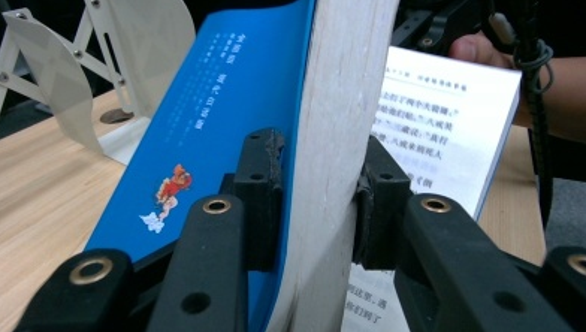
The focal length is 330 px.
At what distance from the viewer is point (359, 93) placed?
0.08 m

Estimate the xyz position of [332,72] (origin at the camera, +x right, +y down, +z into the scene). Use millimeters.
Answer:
(9, -21, 75)

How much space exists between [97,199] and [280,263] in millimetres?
302

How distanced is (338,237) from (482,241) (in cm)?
3.3

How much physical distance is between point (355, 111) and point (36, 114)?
233.3 centimetres

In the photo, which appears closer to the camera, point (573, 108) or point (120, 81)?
point (573, 108)

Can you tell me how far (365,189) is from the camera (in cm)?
8.3

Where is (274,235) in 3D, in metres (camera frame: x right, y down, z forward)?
(-0.005, 0.018, 0.083)

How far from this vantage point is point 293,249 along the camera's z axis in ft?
0.26

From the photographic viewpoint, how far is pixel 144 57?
1.323 ft

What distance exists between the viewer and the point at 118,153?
1.239 ft

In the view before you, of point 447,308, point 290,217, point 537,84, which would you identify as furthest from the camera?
point 537,84

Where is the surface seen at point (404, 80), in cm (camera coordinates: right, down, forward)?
(5.6, -4.3, 16.5)

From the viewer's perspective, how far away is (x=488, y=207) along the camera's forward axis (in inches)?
12.13

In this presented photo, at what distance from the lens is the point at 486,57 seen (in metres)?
0.21

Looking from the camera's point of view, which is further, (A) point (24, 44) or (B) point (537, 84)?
(A) point (24, 44)

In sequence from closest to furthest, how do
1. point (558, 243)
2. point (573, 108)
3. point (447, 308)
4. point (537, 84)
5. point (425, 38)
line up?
1. point (447, 308)
2. point (425, 38)
3. point (537, 84)
4. point (573, 108)
5. point (558, 243)

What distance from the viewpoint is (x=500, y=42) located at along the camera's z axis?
24.2 cm

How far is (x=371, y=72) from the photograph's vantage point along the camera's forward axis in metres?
0.08

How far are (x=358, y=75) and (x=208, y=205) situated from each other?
0.05 metres

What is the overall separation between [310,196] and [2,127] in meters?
2.29

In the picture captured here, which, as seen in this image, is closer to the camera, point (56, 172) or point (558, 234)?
point (56, 172)

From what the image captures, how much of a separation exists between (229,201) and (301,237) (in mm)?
20
